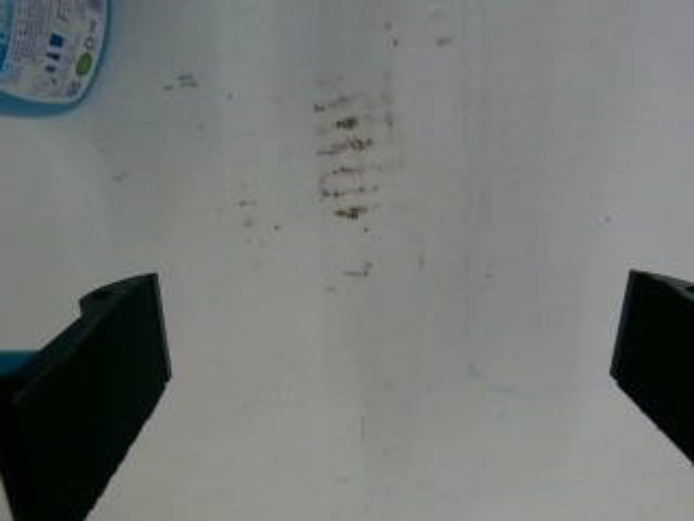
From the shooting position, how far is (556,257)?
10.43 inches

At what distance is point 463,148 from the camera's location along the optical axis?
0.245 m

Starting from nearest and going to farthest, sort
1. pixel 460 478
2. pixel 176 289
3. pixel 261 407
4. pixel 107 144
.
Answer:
pixel 107 144 → pixel 176 289 → pixel 261 407 → pixel 460 478

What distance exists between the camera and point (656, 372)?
0.089 meters

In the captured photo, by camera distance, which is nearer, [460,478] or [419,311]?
[419,311]

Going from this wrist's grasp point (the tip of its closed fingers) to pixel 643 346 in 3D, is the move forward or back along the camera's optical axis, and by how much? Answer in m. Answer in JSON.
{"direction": "back", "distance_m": 0.021}

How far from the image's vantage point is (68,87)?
0.660 feet

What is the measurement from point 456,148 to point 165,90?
14.8cm

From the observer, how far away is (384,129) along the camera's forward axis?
0.240m

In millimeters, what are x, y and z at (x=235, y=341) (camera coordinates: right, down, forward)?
(-63, 46, 265)

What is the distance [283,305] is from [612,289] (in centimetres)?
18.9

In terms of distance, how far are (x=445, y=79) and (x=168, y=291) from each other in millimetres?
183

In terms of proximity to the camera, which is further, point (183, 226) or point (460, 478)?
point (460, 478)

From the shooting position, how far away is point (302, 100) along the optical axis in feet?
0.765

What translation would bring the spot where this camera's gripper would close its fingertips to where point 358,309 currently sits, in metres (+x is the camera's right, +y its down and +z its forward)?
(0.000, 0.021, 0.152)

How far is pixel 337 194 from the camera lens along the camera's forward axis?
0.810 ft

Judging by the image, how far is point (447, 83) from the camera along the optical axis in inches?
9.29

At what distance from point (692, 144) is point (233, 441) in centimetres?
30.7

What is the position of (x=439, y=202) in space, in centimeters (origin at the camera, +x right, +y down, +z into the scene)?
(4.9, -3.1, 25.2)

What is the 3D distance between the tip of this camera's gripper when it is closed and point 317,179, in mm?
142

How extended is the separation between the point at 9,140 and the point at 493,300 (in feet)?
0.876

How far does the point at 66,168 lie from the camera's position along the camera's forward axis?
0.235 meters

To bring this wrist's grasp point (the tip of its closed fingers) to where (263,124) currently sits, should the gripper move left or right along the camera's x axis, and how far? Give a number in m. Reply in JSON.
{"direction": "left", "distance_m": 0.048}

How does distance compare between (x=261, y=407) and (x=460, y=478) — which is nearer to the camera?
(x=261, y=407)

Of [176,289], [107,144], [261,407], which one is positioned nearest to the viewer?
[107,144]

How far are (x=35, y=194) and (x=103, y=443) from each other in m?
0.213

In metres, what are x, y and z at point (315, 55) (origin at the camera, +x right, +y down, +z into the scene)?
(-0.015, -0.100, 0.228)
